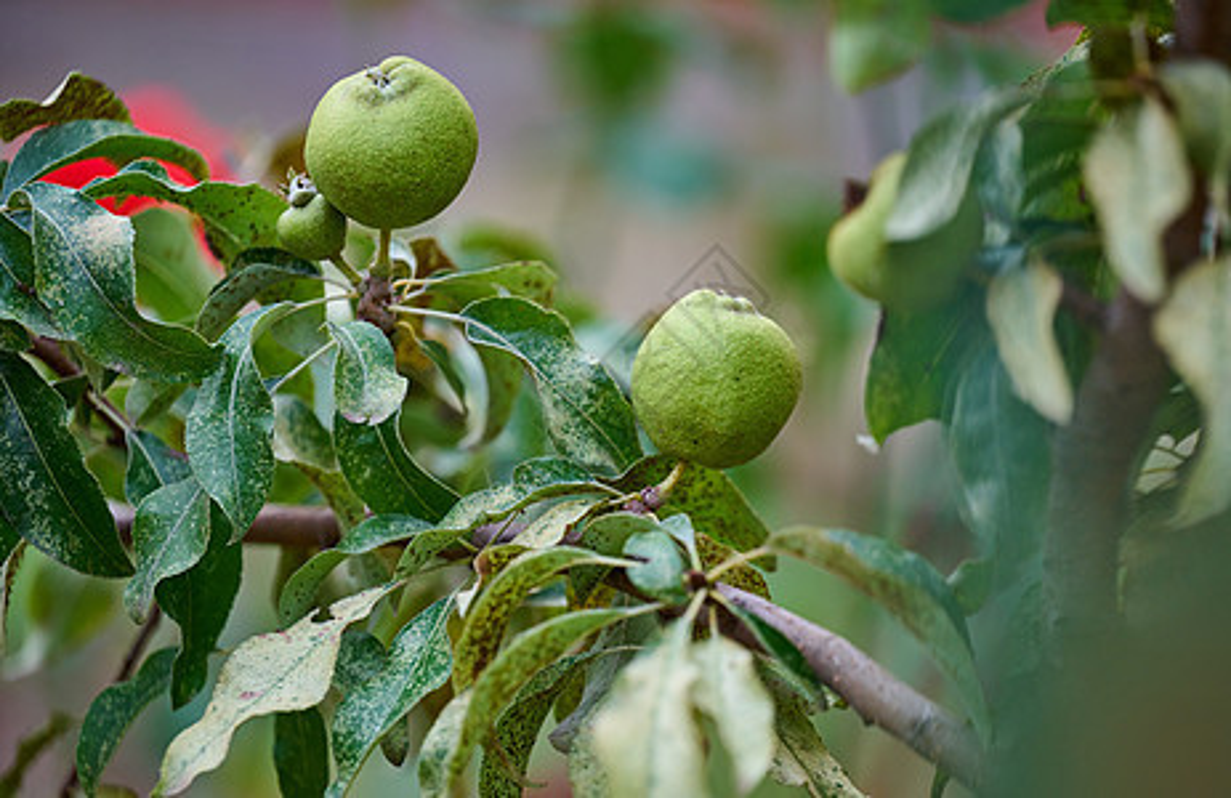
The depth at the green pear located at (713, 381) is 62.1 centimetres.
The photo places the spot at pixel (206, 450) at a depth of 63.5 centimetres.
The tree branch located at (798, 631) appears at a camera distance of 58.0 centimetres.
As far as I can tell, the green leaf located at (235, 426) is 63.6 centimetres from the camera.
The depth of the spot at pixel (1075, 610) is 53.6 centimetres.
distance from the green pear located at (713, 381) to the tree branch located at (798, 631) is roughly 8.0 centimetres
Measured from the camera, the spot at pixel (1086, 629) is 53.3 centimetres away.
From the lens, the spot at pixel (681, 19) is about 52.5 centimetres away.
